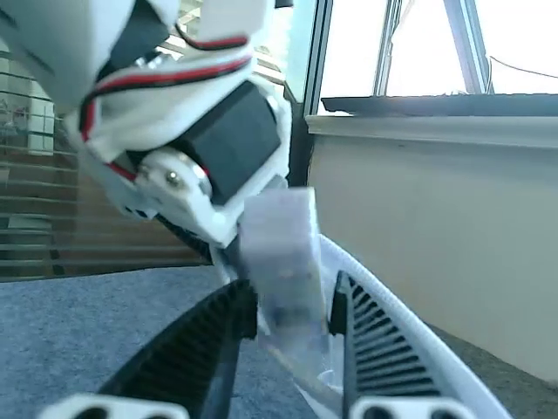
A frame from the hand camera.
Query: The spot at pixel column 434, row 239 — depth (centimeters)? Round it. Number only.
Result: 54
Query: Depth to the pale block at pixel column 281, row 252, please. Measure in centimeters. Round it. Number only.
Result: 11
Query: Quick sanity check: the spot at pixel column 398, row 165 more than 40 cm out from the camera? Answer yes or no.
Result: yes
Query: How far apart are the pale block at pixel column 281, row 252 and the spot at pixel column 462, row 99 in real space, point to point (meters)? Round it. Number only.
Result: 0.44
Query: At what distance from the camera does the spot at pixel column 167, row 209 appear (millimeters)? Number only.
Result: 114
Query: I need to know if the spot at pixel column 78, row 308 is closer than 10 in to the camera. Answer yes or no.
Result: no
